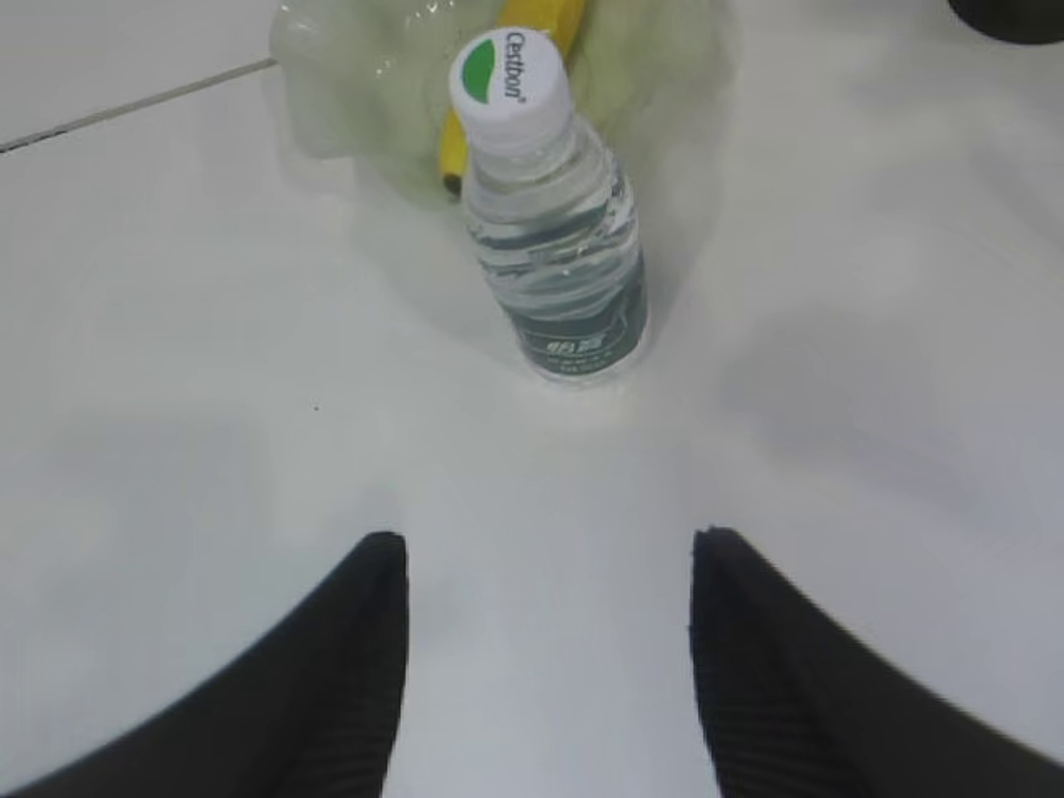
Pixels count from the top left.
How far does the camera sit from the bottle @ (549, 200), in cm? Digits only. 25
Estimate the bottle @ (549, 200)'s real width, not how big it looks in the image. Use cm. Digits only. 6
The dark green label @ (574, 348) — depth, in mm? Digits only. 322
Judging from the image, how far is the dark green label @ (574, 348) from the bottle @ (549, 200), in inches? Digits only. 3
